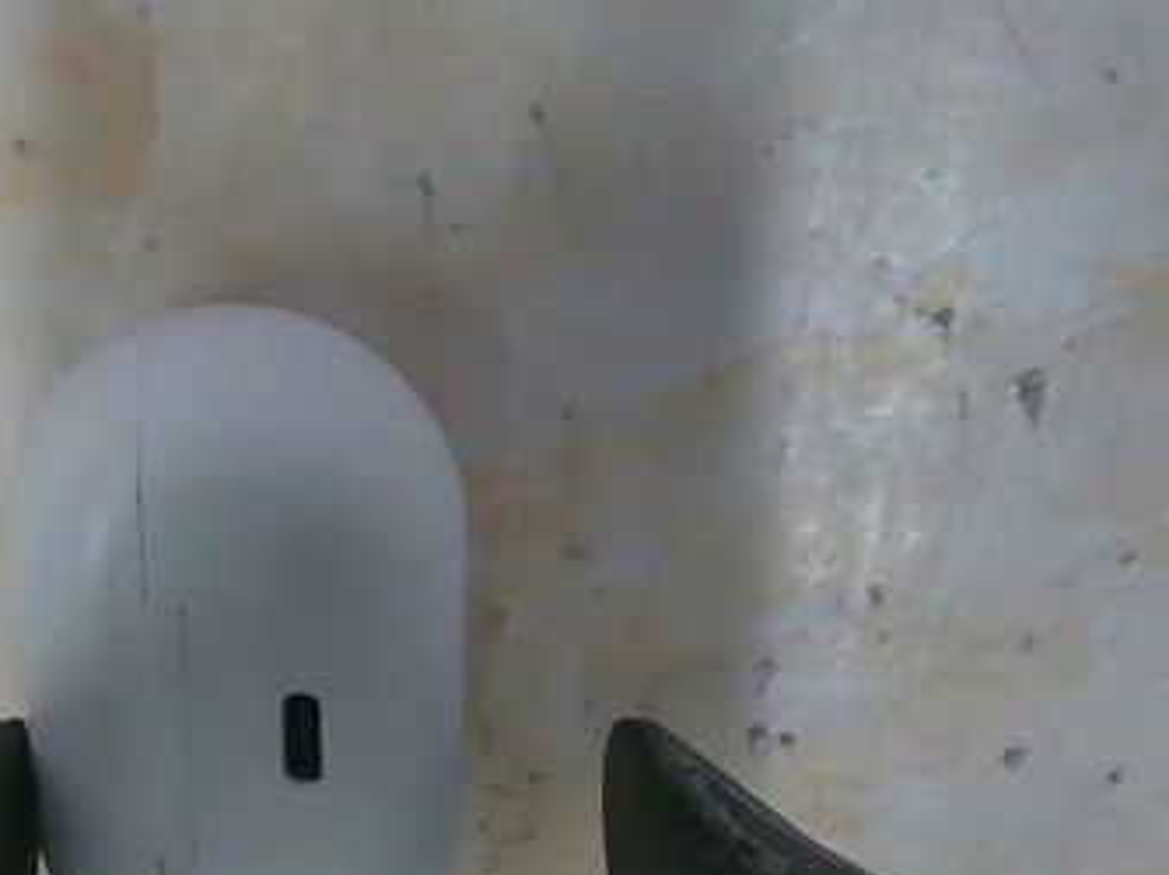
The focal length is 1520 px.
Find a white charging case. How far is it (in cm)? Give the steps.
Position in the image: (243, 495)
Edge pixels: (26, 654), (460, 654)
Apparent size = 460 − 26 = 434 px
True size ≈ 3.8 cm
Depth = focal length × true size / apparent size = 1520 × 3.8 / 434 = 13.3 cm
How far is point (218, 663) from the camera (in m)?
0.128
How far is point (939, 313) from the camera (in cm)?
13.4
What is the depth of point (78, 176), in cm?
13.7
